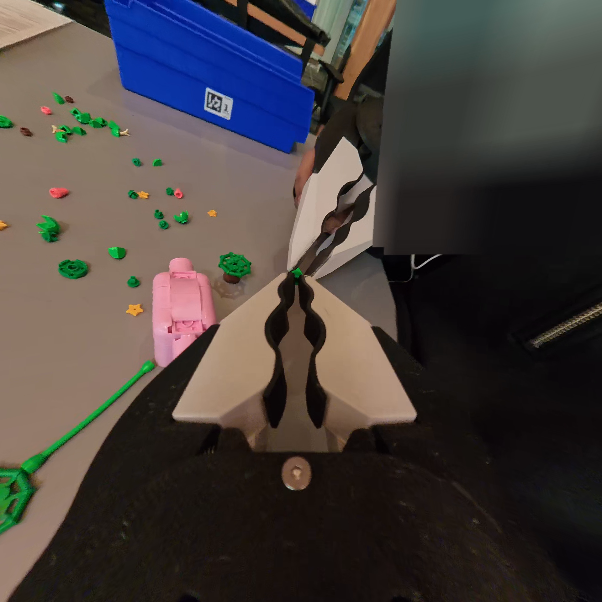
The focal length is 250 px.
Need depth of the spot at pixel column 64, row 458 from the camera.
Roughly 5.1 in from the viewpoint.
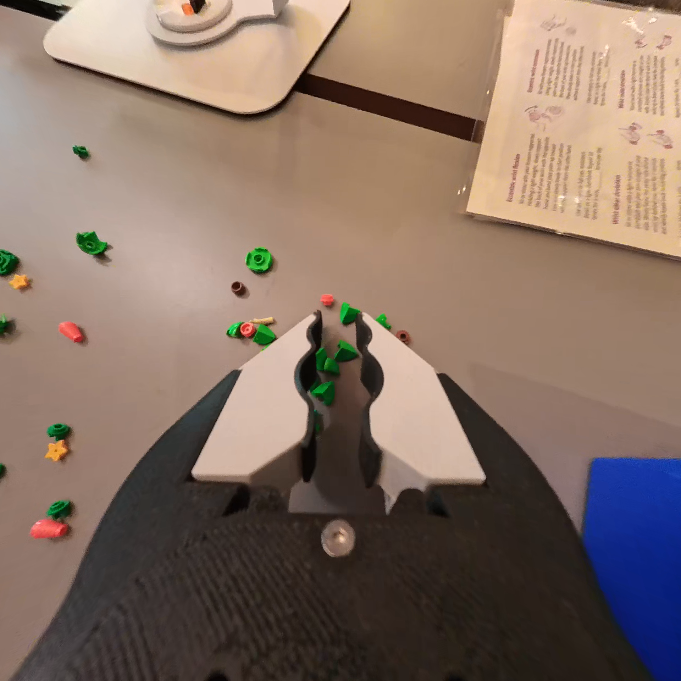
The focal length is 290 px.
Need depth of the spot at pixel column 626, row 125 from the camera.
Roughly 7.4 in from the viewpoint.
